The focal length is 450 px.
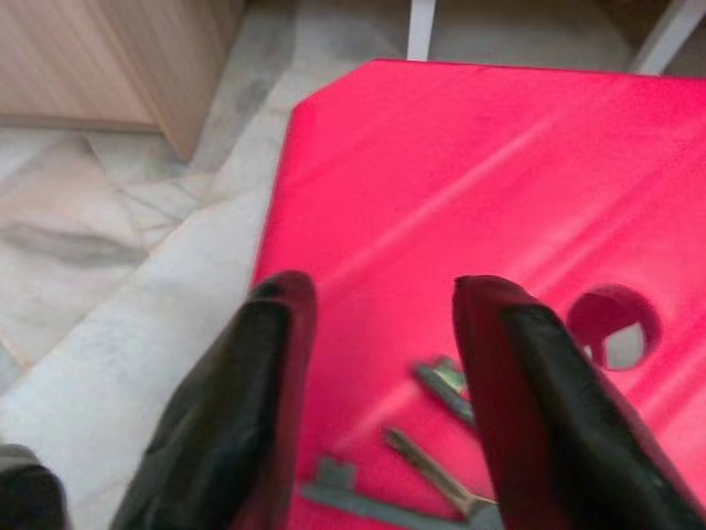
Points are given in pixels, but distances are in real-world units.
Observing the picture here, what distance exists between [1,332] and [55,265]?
0.375 ft

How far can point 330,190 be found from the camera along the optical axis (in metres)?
0.190

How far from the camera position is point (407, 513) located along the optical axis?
13.5 cm

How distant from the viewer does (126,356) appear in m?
0.608

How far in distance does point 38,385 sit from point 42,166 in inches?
15.32

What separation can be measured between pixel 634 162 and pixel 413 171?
96 millimetres

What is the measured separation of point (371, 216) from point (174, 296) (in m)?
0.537

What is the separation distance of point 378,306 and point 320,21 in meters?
0.886

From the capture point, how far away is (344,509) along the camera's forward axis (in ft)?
0.456

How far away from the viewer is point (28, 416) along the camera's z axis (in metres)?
0.576

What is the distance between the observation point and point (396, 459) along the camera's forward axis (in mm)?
143

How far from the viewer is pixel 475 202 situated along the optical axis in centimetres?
18.4

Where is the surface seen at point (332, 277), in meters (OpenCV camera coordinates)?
(-0.008, 0.006, 0.172)

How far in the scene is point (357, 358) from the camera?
0.157 meters

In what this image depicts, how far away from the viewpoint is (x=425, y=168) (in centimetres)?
19.3

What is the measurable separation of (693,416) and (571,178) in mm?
98

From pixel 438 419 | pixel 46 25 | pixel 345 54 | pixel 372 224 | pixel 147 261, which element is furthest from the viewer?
pixel 345 54

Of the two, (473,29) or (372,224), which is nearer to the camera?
(372,224)

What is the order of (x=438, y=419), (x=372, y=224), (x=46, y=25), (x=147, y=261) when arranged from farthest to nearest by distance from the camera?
(x=147, y=261) → (x=46, y=25) → (x=372, y=224) → (x=438, y=419)

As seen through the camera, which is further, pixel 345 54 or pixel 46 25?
pixel 345 54

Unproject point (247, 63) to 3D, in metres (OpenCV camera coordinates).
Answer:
(-0.200, -0.379, 0.848)

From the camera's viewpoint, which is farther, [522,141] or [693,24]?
[693,24]

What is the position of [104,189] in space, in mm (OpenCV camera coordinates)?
(-411, -120, 734)
